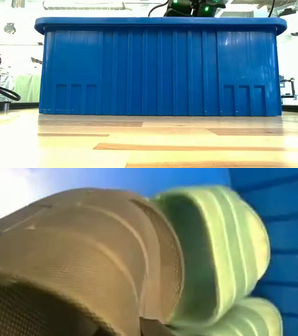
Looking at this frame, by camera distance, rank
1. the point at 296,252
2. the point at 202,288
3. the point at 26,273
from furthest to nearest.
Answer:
the point at 296,252
the point at 202,288
the point at 26,273

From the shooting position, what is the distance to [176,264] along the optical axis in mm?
183

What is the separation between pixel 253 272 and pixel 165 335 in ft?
0.59

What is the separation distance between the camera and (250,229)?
255mm

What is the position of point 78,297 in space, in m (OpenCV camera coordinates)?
(-0.019, 0.013, 0.079)

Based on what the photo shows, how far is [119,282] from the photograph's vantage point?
9.7cm

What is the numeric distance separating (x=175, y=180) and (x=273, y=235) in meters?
0.11

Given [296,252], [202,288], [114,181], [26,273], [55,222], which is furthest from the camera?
[296,252]

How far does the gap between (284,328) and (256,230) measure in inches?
4.61

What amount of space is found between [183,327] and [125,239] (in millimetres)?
135

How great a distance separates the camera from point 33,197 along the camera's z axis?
0.651ft

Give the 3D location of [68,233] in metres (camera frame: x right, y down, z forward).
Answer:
(-0.029, -0.007, 0.102)

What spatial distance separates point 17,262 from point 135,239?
0.06 m

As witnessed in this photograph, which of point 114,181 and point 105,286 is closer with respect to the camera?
point 105,286

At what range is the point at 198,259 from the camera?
212mm

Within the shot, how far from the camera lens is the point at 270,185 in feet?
0.97

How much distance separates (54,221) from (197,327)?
0.15 meters

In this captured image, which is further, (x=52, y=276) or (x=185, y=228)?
(x=185, y=228)

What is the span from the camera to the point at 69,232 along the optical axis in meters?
0.10

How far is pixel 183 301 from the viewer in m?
0.23

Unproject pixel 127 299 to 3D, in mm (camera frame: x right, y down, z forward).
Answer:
(-7, 15, 94)

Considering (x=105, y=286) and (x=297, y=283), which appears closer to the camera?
(x=105, y=286)

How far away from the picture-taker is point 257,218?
27.9 centimetres
